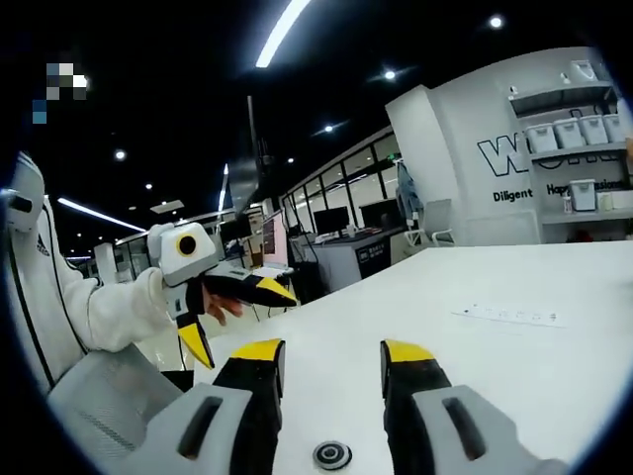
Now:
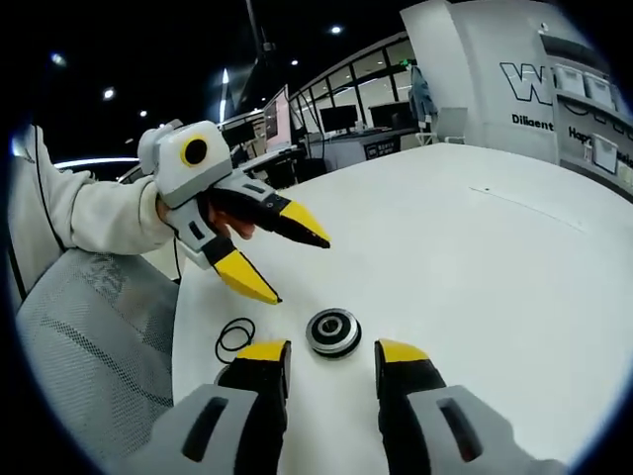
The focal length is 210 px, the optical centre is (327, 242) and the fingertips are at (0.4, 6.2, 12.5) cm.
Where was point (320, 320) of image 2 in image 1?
[322, 449]
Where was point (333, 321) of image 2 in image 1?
[332, 450]
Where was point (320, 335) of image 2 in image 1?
[323, 458]
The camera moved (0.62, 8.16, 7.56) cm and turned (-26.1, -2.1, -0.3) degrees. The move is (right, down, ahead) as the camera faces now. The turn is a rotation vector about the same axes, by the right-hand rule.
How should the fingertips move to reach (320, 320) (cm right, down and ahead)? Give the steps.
Match in image 1: (322, 449)
Lens distortion: too large to triangulate
Estimated depth ≈ 16.0 cm
Right of the camera ≈ -0.5 cm
Down from the camera ≈ 6.2 cm
Offset = (right, down, depth) - fingertips = (-0.5, 6.2, 16.0) - (0.4, 6.2, 12.5) = (-0.9, 0.0, 3.5) cm
Is that point where the fingertips would close? no
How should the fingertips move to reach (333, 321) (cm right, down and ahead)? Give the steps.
Match in image 1: (332, 450)
Lens distortion: too large to triangulate
Estimated depth ≈ 15.6 cm
Right of the camera ≈ 0.5 cm
Down from the camera ≈ 6.1 cm
Offset = (right, down, depth) - fingertips = (0.5, 6.1, 15.6) - (0.4, 6.2, 12.5) = (0.1, -0.1, 3.1) cm
Is that point where the fingertips would close? no
